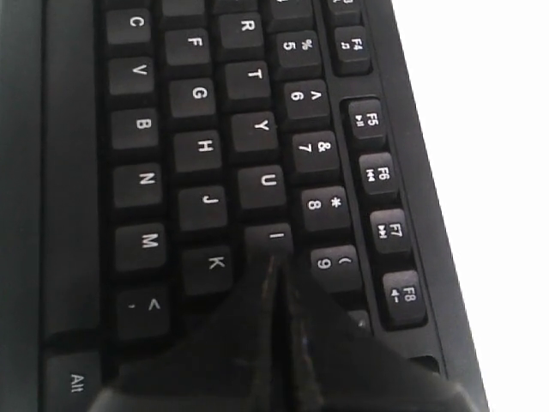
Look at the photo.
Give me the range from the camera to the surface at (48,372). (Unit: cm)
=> 12
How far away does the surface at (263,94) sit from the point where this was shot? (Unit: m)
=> 0.14
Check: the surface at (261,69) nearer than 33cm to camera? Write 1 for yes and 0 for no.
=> 1
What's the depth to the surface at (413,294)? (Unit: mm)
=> 128
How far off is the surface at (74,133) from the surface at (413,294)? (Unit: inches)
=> 5
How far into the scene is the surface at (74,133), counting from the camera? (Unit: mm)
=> 135
